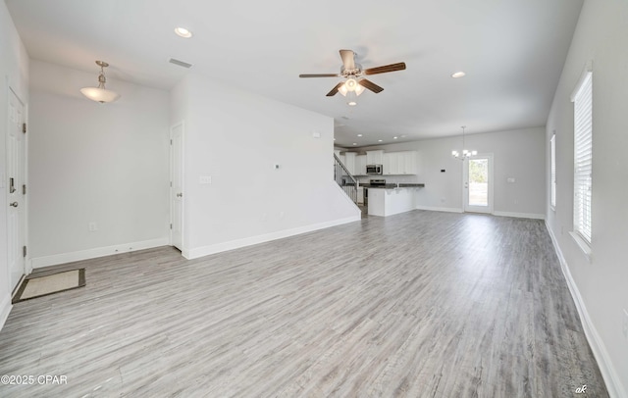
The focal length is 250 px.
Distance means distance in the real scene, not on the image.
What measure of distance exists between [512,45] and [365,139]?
6931mm

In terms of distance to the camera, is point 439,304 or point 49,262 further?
point 49,262

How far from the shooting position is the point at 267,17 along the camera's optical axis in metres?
2.60

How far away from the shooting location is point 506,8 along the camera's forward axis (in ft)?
8.00

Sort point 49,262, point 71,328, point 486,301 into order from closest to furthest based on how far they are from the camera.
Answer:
point 71,328 < point 486,301 < point 49,262

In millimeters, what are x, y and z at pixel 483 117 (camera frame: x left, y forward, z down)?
(-4349, 6512, -2105)

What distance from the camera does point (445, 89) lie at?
15.0ft

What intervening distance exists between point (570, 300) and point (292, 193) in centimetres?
454

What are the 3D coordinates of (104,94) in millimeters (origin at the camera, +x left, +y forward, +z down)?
(2987, 3613, -1490)

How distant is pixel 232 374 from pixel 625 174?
2.58 metres

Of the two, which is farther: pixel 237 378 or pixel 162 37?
pixel 162 37

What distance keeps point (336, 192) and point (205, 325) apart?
16.7ft

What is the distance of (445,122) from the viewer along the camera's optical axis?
7.04 meters

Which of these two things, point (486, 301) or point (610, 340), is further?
point (486, 301)

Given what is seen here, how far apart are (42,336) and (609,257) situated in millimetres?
4156

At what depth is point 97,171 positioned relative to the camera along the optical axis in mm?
4043

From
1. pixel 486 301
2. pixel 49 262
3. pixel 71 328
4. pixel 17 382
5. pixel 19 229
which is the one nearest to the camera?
pixel 17 382

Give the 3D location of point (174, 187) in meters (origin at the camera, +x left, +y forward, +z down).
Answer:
(2.53, 4.58, -0.20)

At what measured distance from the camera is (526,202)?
806 centimetres

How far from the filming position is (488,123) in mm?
7188

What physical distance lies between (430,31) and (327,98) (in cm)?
253

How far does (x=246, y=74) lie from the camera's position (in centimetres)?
401

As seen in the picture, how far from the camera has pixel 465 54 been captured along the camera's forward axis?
3.31 metres
